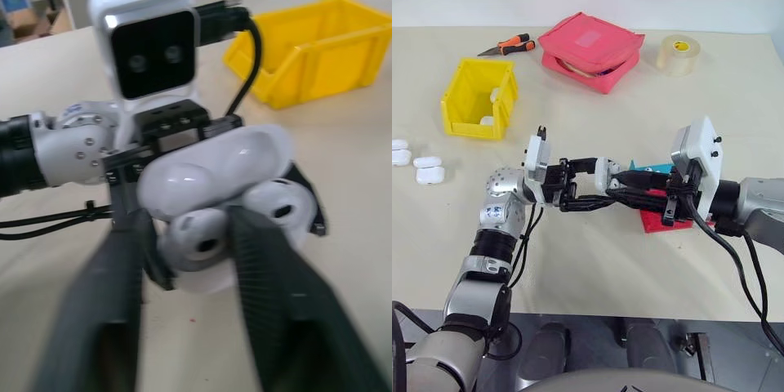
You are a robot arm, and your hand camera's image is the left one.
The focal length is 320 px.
**Question:** I'd like to know the distance between the earbud at [197, 234] and the spot at [251, 160]. Roughly is fine. Say it as you would aloud.
**Answer:** One inch

**Question:** Report the depth value at the spot at [111, 180]. Roughly is fine. Say it as you would aloud.
**Answer:** Six inches

**Question:** Say whether the earbud at [197, 234] sits closer to the lens than the spot at [318, 46] does.
**Answer:** Yes

**Question:** Distance of the spot at [117, 86] from the lens? Roughly is fine. Say it as you would aloud.
**Answer:** Six inches

**Question:** Which is closest to the camera between the spot at [168, 42] and the spot at [251, 160]?
**Answer:** The spot at [251, 160]

**Question:** What's the spatial distance between the spot at [318, 46] and the spot at [111, 180]? Roughly is fine. Say it as you would aloud.
**Answer:** Twelve inches

**Question:** Give me the depth of the spot at [306, 50]. Roughly is fine. Say it as you would aloud.
**Answer:** Thirteen inches

**Question:** Work out how far the spot at [164, 74] is from the camera's viewpoint. Roughly is fine. Say it as you would aloud.
**Answer:** Six inches

